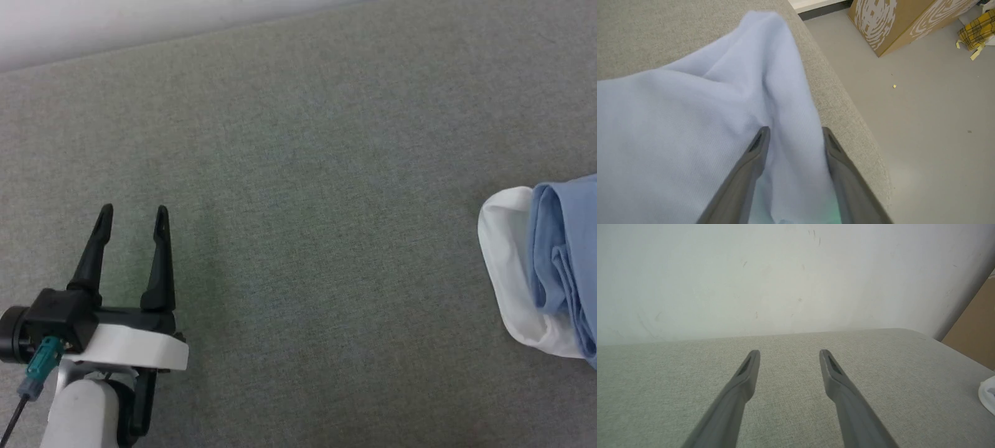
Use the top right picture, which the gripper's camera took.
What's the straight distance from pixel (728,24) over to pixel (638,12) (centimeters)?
11.8 cm
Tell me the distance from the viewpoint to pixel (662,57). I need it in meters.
0.160 m
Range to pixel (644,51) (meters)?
0.161 m
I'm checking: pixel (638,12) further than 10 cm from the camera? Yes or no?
yes
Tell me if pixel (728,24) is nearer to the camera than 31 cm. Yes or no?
yes
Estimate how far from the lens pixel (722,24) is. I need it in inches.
7.4 in
